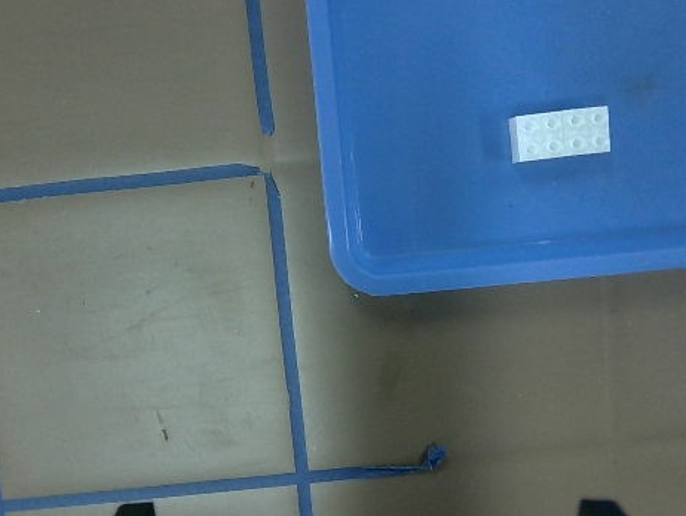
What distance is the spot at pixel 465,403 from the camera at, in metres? 0.53
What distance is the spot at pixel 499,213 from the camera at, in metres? 0.52
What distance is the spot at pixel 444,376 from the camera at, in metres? 0.53
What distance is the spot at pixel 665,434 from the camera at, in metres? 0.54
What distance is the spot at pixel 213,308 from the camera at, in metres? 0.52
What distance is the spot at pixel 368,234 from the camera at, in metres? 0.52
